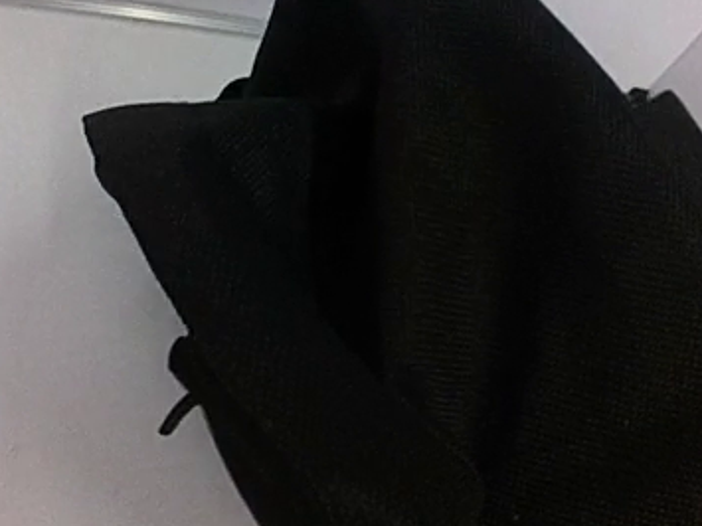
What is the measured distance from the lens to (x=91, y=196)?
433 mm

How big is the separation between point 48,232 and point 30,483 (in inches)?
6.46

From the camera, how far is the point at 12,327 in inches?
14.38

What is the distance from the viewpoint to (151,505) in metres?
0.329

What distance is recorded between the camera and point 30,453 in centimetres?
32.7

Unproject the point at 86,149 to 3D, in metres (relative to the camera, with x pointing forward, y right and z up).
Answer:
(0.454, -0.194, 0.078)

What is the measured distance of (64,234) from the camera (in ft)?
1.352

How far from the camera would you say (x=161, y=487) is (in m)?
0.336

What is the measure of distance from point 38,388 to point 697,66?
831 millimetres

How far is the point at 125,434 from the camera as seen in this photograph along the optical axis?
1.143 ft

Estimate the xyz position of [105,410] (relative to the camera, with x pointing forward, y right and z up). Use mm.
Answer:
(354, -139, -83)

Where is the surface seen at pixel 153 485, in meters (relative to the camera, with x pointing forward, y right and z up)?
(0.335, -0.108, -0.118)

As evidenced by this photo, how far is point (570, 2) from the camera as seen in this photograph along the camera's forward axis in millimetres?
603

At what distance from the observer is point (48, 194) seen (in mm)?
425
